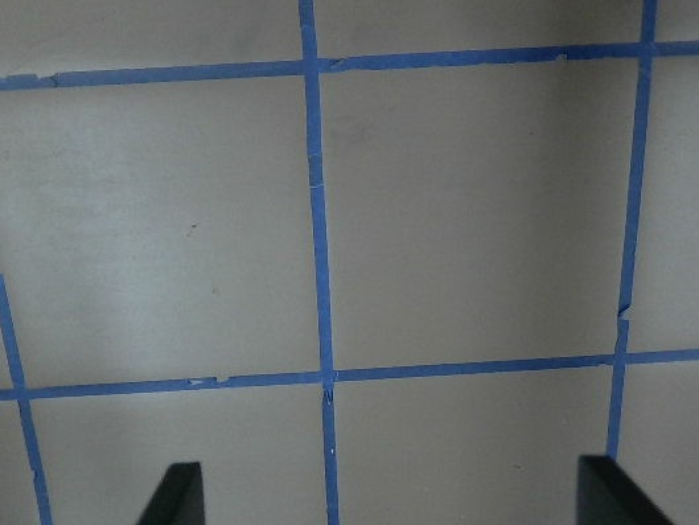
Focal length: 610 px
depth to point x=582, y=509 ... 14.4 centimetres
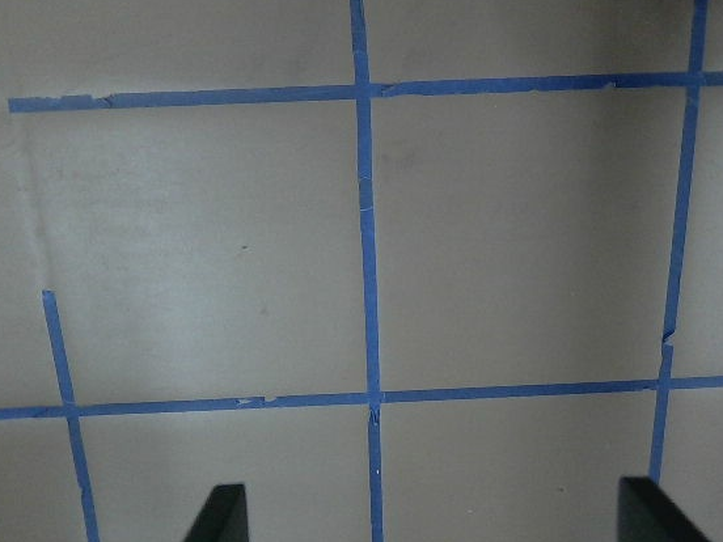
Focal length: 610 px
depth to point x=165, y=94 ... 43.6 centimetres
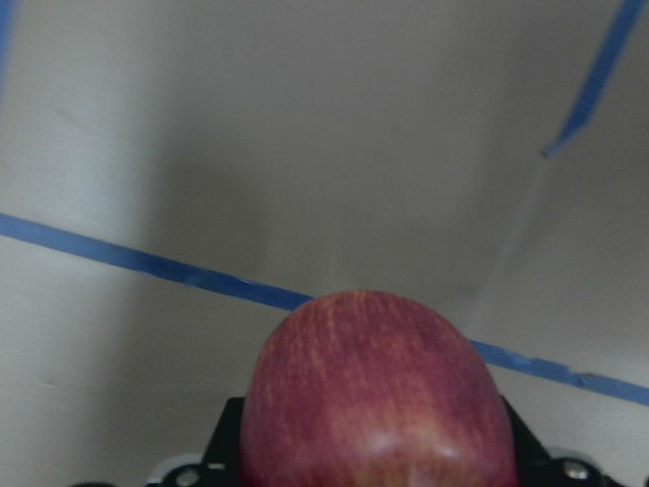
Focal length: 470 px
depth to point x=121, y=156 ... 20.6 centimetres
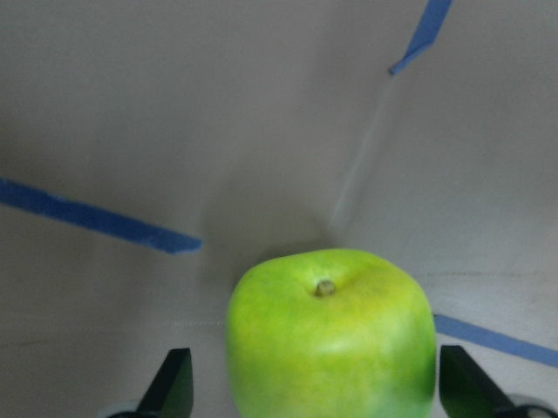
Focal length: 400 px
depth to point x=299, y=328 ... 13.5 centimetres
